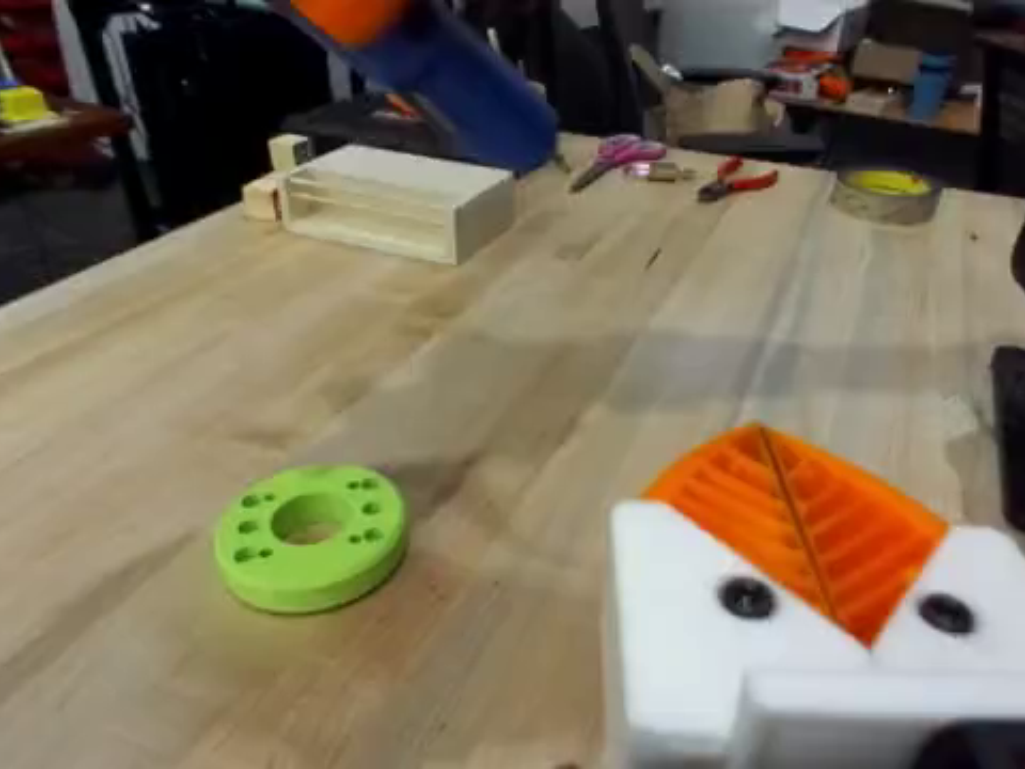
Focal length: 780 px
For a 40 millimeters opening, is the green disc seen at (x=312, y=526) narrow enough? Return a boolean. false
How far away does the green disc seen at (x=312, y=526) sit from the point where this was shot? Its depth is about 394 millimeters.
